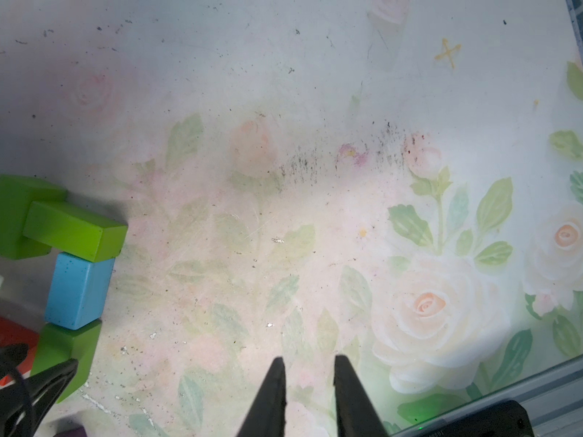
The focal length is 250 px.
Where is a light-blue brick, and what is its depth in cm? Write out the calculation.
Pixel: (81, 278)
Opposite edges: (69, 328), (85, 260)
Apparent size = sqrt((85 - 69)^2 + (328 - 260)^2) = 70 px
True size: about 5.8 cm
Distance from the camera = focal length * true size / apparent size = 250 * 5.8 / 70 = 20.7 cm
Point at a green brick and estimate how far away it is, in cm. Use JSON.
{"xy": [65, 226], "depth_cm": 20.5}
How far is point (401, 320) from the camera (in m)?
0.249
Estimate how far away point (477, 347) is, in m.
0.254
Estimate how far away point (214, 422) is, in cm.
25.1
